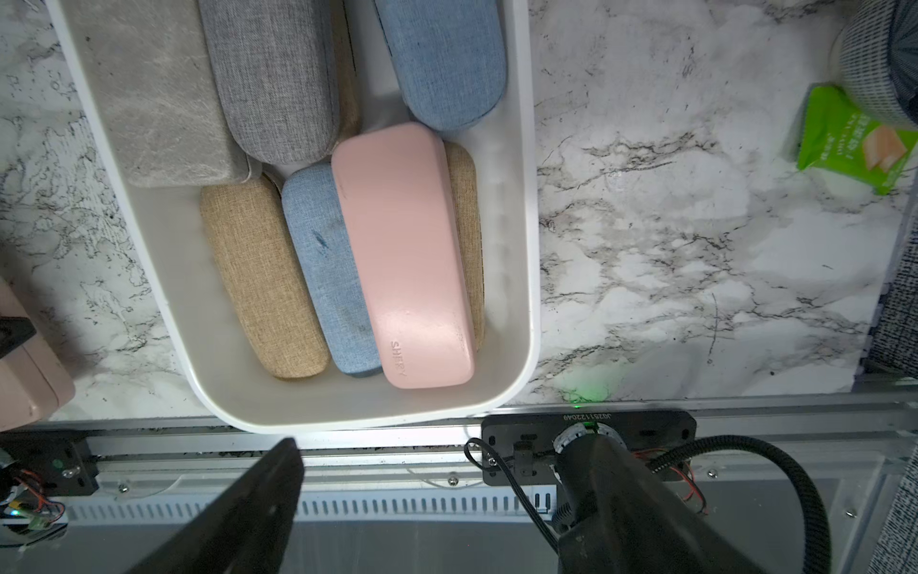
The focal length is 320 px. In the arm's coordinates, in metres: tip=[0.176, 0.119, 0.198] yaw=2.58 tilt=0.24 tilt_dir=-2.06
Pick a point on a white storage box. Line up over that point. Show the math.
White storage box: pixel (333, 401)
Spot straight below the gripper: (454, 316)
Gap right in the picture ≈ -0.093 m
Gap up in the picture ≈ -0.069 m
Picture right, in the arm's axes = (cos(yaw), sin(yaw)) = (cos(2.58), sin(2.58)) = (-0.846, 0.533)
Picture up, in the arm's axes = (-sin(yaw), cos(yaw)) = (-0.533, -0.846)
Move = gap right × picture right + gap up × picture up = -0.093 × (-0.846, 0.533) + (-0.069) × (-0.533, -0.846) = (0.115, 0.009) m
New position = tip + move = (0.176, 0.119) + (0.115, 0.009) = (0.291, 0.128) m
Length of the move = √(0.115² + 0.009²) = 0.115 m
Lined up to begin with (within 0.02 m)? 0.115 ≥ 0.02, so no
